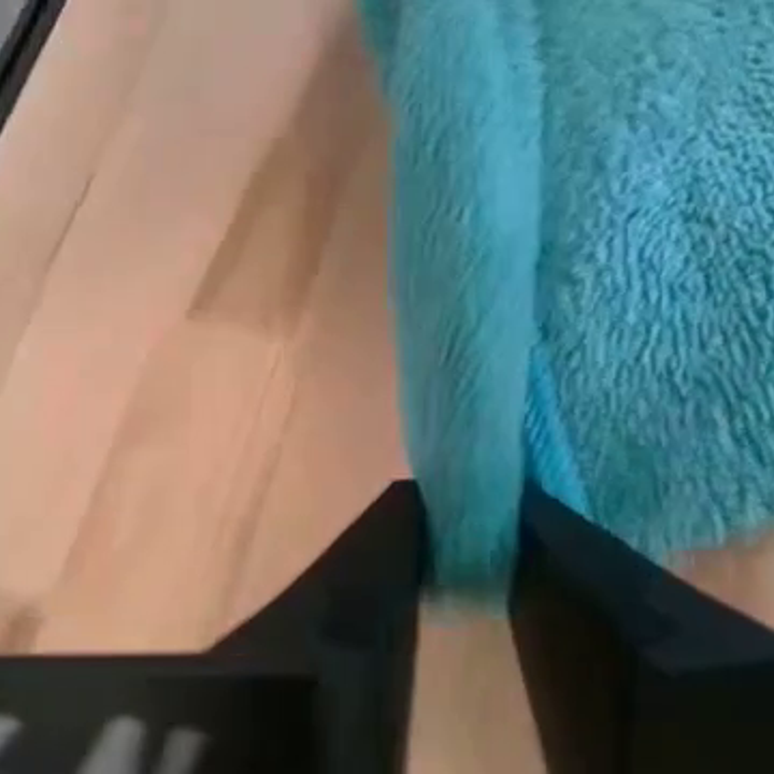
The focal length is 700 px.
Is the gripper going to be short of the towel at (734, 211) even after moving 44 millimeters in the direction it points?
No.
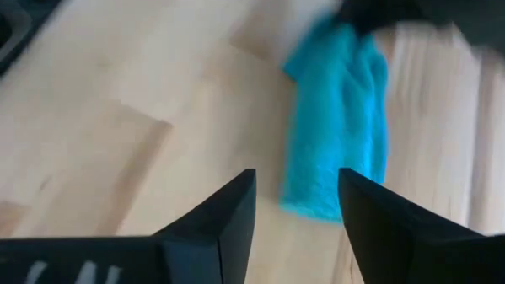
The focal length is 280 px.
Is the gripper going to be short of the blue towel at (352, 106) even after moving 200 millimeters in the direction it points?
No.
